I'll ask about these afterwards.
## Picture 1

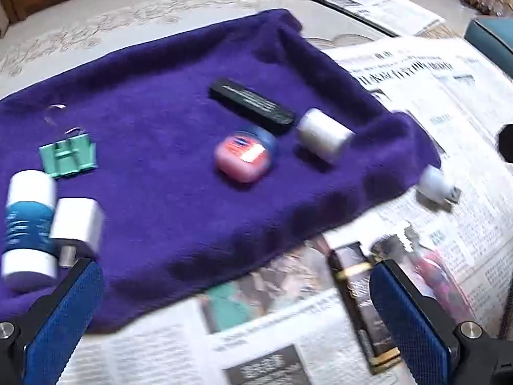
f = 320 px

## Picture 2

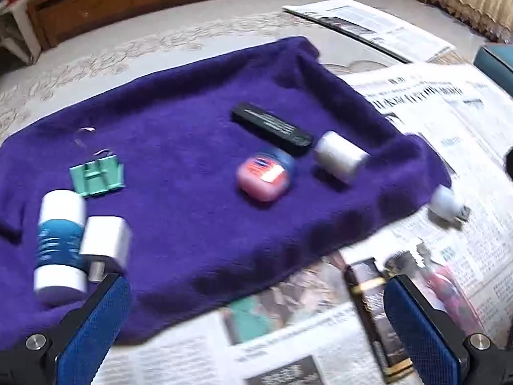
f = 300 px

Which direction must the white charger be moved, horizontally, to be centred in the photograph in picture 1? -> right
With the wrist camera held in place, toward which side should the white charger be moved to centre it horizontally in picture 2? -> right
